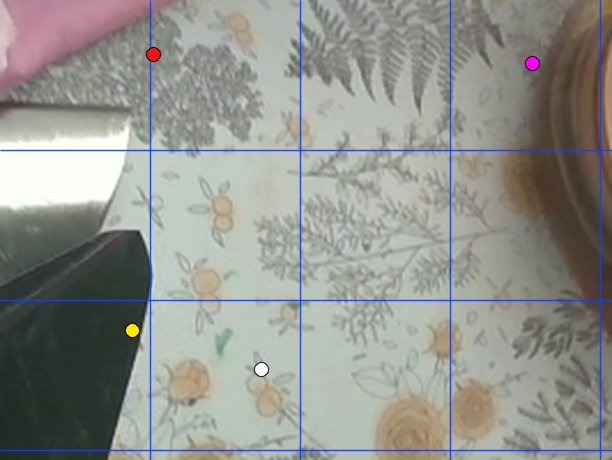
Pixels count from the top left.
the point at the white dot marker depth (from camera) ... 0.42 m
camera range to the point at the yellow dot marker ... 0.15 m
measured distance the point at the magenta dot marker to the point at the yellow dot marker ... 0.45 m
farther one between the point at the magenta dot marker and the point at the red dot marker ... The point at the magenta dot marker
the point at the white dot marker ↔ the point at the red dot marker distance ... 0.15 m
